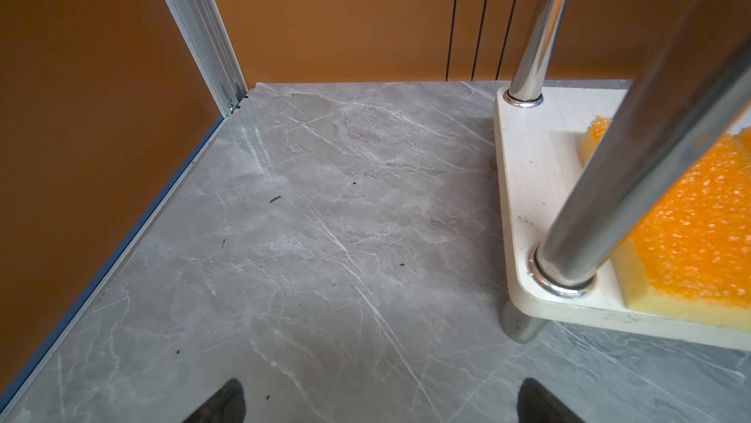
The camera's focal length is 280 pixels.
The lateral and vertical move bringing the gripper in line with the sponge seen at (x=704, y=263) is 131 millimeters right and 27 millimeters up.
